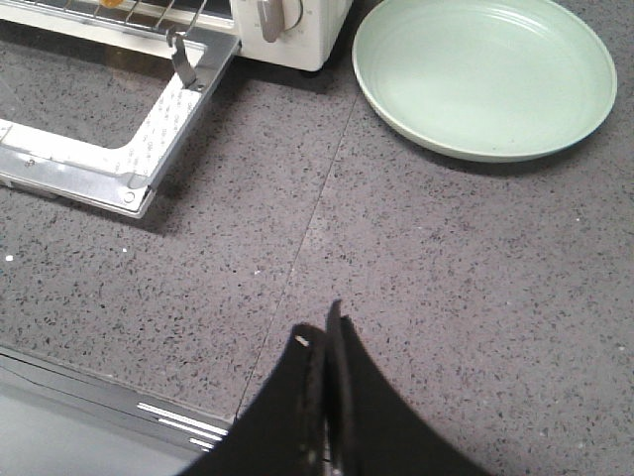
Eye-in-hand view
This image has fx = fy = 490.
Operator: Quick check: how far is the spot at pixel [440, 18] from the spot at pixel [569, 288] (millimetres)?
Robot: 253
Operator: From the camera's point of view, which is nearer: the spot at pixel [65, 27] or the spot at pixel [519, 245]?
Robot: spot at pixel [519, 245]
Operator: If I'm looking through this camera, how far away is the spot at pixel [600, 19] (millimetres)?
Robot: 446
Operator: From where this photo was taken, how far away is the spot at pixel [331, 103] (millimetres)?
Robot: 389
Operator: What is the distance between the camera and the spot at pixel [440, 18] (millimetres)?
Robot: 425
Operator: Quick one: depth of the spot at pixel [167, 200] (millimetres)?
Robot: 340
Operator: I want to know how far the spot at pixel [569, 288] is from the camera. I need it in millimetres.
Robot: 305
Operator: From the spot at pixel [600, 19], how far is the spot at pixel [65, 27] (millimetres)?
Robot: 457
